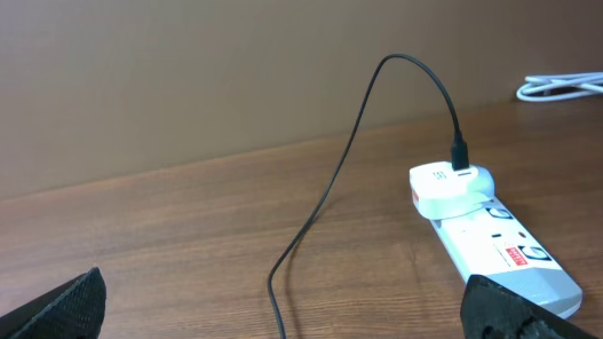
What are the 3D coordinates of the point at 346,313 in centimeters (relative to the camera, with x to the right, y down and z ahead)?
(3.6, 11.8, 31.1)

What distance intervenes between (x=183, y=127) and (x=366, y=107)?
0.309 metres

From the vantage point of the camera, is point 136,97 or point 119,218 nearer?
point 119,218

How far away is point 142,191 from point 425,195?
17.55 inches

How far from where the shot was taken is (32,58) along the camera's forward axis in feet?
1.862

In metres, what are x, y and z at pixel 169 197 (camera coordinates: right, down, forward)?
(-0.199, 0.042, 0.552)

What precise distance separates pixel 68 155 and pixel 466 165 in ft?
2.135

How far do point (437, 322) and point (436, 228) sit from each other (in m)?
0.099

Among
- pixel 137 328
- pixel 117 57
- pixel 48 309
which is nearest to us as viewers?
pixel 48 309

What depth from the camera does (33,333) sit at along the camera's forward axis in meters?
0.067

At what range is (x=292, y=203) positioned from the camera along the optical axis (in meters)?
0.470

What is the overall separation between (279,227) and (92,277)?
0.347m

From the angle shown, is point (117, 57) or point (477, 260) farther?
point (117, 57)

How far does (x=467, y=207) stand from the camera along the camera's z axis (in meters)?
0.340

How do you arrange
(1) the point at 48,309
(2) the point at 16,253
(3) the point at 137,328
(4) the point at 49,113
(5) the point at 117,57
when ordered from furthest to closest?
(4) the point at 49,113
(5) the point at 117,57
(2) the point at 16,253
(3) the point at 137,328
(1) the point at 48,309

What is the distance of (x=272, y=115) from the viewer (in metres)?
0.614

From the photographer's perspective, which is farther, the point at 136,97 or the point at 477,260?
the point at 136,97

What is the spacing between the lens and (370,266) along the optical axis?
35.0 cm

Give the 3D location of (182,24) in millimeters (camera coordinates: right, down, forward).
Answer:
(-180, -219, 543)

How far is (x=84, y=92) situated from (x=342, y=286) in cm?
52.9

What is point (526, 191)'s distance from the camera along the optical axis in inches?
15.56

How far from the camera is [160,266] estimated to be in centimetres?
41.3

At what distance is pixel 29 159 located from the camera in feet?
2.150
